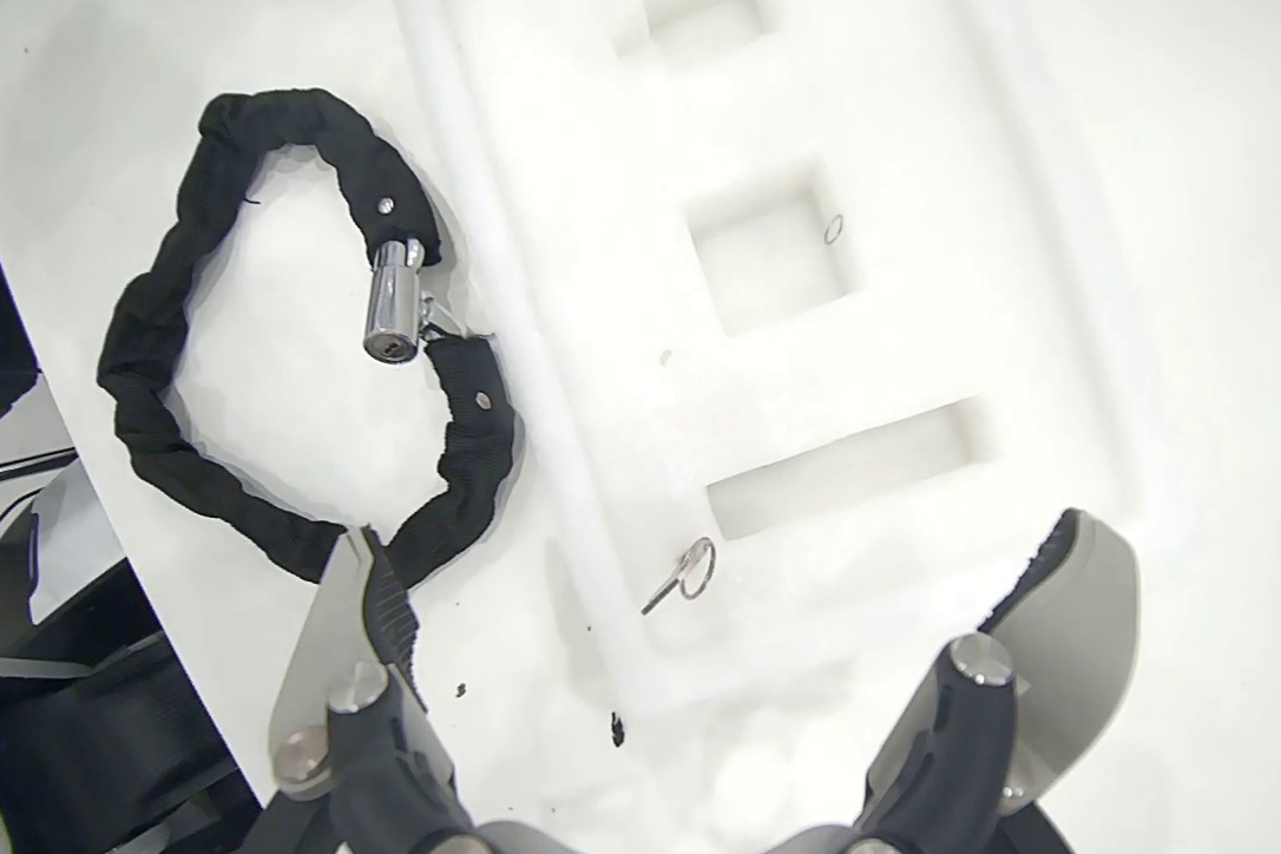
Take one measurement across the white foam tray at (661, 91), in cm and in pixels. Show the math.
Real span ~ 22.4 cm
Edge pixels: (498, 336), (1082, 153)
Apparent span = sqrt((1082 - 498)**2 + (336 - 153)**2) = 612 px
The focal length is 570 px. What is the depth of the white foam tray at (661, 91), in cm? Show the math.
Depth = focal length * real span / apparent span = 570 * 22.4 / 612 = 20.9 cm
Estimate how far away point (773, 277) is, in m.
0.20
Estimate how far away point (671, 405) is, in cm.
20.9
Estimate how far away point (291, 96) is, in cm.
23.3
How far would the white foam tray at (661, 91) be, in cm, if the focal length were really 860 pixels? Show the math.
Depth = focal length * real span / apparent span = 860 * 22.4 / 612 = 31.5 cm
